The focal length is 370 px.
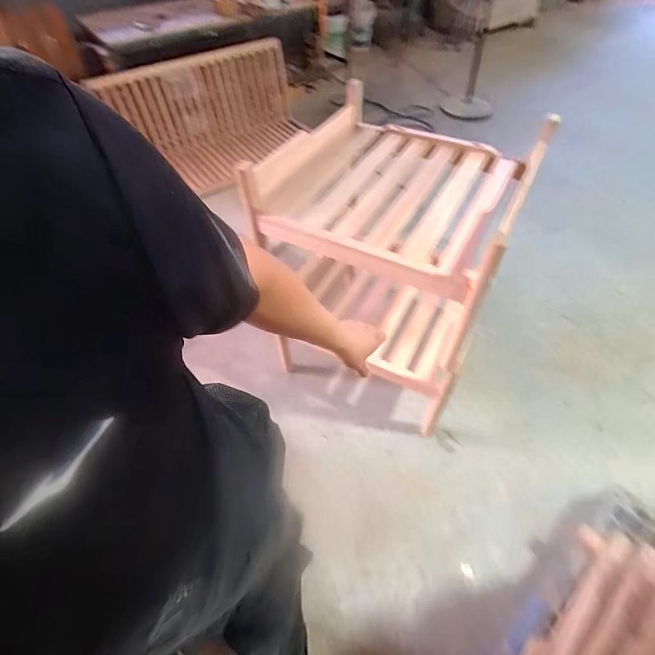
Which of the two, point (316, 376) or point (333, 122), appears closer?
point (333, 122)

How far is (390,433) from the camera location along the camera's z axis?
1.440m

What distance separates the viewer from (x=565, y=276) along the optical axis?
206.8cm

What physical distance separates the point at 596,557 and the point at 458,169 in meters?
1.177

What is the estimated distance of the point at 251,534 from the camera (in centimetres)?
41.9

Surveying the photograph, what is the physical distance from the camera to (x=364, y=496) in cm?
134.4

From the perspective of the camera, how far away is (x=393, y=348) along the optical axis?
130.4 centimetres

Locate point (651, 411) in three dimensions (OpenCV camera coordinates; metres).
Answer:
(1.286, 0.334, 1.482)

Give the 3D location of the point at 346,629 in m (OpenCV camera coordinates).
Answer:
(0.058, 0.896, 1.109)

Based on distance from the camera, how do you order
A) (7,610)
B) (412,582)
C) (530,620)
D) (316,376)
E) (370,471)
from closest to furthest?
(7,610) < (530,620) < (412,582) < (370,471) < (316,376)

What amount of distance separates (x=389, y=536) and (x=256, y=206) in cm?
114.1

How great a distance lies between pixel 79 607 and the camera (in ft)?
1.062

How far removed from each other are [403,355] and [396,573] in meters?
0.697

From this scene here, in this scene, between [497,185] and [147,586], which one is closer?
[147,586]

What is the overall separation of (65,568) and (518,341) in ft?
5.779

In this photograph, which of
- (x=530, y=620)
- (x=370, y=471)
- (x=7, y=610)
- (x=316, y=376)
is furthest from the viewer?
(x=316, y=376)

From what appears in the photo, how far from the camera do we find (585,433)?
1422 mm

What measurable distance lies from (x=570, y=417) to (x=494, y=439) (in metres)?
0.355

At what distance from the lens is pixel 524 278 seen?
6.819 ft

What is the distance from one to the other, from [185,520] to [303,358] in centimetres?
125.0

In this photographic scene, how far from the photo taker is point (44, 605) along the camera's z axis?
31.9cm

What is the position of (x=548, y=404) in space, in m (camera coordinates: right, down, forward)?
(0.898, 0.312, 1.516)

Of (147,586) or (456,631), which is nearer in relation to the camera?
(147,586)
